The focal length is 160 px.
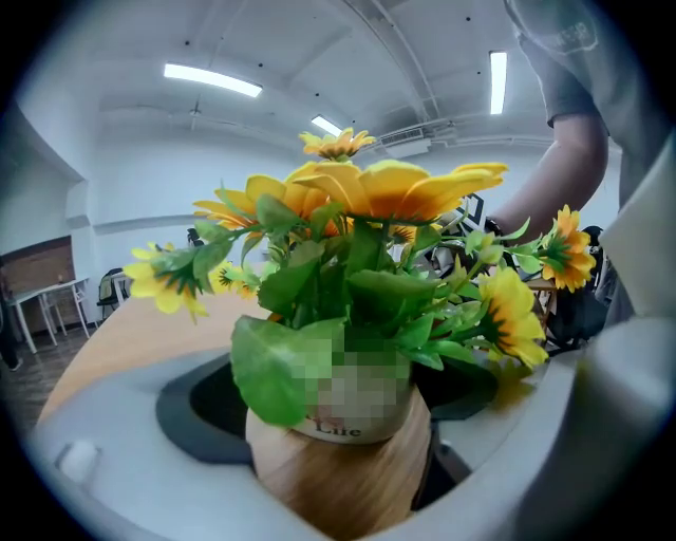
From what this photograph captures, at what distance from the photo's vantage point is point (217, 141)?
2.027 meters

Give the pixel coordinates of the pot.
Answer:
[361,406]

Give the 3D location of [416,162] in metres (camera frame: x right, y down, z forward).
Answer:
(1.941, -2.571, 3.260)

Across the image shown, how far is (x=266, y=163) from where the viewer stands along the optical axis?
9.433 feet

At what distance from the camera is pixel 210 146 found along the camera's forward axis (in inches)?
77.84

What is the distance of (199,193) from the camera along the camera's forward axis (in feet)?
6.763

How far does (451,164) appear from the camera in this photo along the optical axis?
9.142ft

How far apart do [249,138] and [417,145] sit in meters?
3.460

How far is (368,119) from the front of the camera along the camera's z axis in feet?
8.665

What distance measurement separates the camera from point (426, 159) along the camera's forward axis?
3.101m

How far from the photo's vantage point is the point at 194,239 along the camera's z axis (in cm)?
179.8

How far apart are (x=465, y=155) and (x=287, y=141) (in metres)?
3.947

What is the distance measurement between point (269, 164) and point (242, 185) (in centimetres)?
80.4

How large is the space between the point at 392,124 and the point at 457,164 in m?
1.718

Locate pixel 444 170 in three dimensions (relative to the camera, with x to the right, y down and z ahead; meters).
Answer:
(2.446, -2.212, 2.926)
